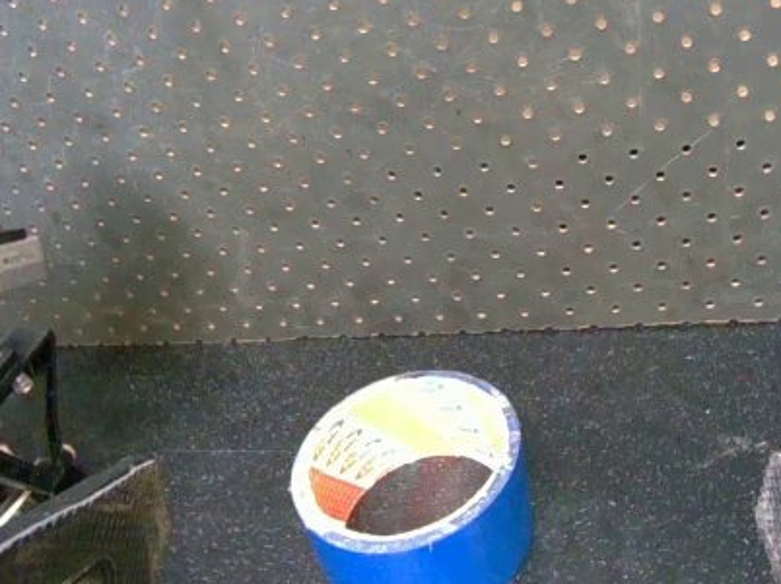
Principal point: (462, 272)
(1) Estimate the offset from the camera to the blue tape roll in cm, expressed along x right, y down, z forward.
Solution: (-0.7, 9.9, 21.2)
